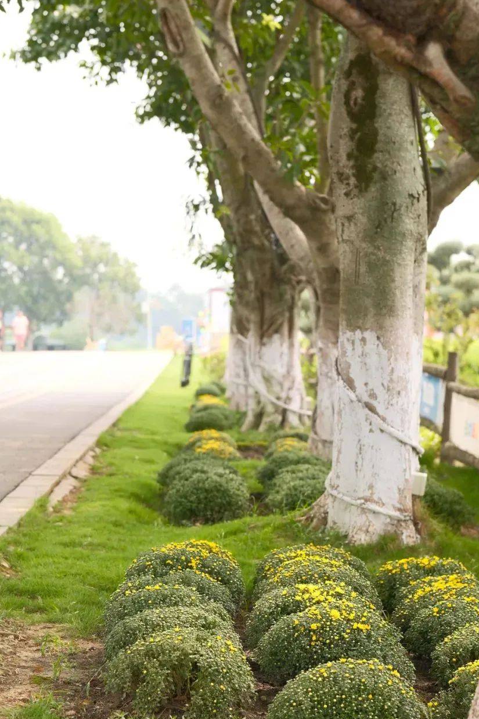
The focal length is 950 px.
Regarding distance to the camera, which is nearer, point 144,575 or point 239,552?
point 144,575

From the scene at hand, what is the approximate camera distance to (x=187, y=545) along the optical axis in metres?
5.96

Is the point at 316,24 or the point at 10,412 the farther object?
the point at 10,412

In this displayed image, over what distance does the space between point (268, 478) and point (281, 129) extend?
5.89 meters

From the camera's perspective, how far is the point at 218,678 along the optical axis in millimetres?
4153

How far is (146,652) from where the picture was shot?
167 inches

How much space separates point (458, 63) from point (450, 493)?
587 cm

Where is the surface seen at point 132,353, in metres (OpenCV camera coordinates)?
(-6.32, -0.35, 56.26)

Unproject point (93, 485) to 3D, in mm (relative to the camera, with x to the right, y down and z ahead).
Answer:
(-1592, 1375, 10376)

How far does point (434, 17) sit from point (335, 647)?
2.84 metres

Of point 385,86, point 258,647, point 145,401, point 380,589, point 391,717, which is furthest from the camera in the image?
point 145,401

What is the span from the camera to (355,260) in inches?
285

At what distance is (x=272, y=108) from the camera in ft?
47.8

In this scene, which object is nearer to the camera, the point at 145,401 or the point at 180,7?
the point at 180,7

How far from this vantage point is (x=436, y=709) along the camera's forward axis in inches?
168

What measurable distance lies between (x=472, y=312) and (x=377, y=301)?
86.2 ft

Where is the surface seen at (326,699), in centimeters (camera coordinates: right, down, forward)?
(36, 140, 391)

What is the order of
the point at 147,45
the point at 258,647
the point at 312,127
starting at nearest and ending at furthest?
the point at 258,647
the point at 312,127
the point at 147,45

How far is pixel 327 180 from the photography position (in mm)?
10261

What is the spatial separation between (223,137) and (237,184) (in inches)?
208

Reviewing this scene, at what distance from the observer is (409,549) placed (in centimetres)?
703

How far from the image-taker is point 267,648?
15.3 feet

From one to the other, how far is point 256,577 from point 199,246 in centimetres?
1334
